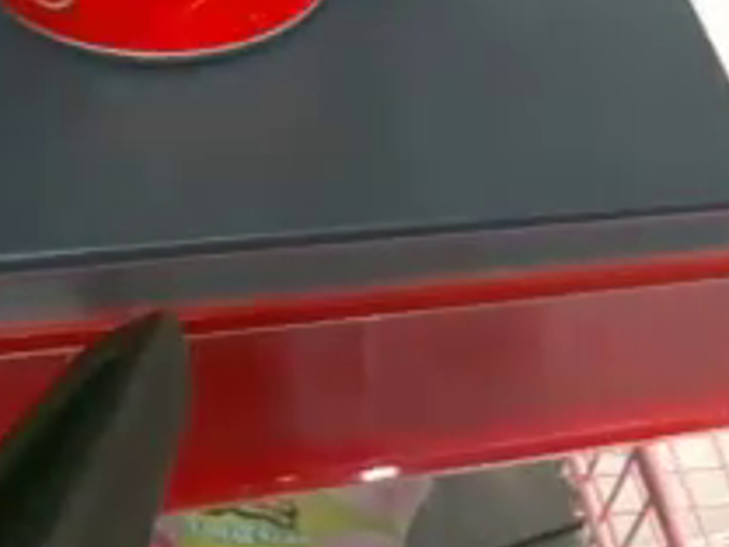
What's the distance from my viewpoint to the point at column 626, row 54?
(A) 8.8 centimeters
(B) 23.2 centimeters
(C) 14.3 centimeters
(B) 23.2 centimeters
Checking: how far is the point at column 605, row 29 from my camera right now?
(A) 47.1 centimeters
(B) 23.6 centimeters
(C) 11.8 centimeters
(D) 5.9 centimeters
(B) 23.6 centimeters
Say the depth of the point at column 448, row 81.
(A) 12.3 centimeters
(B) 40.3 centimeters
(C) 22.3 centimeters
(C) 22.3 centimeters
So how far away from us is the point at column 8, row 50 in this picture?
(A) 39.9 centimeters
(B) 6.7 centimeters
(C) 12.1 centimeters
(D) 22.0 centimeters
(D) 22.0 centimeters
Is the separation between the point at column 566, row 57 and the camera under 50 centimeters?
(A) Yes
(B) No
(A) Yes
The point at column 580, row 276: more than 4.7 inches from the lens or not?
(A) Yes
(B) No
(A) Yes
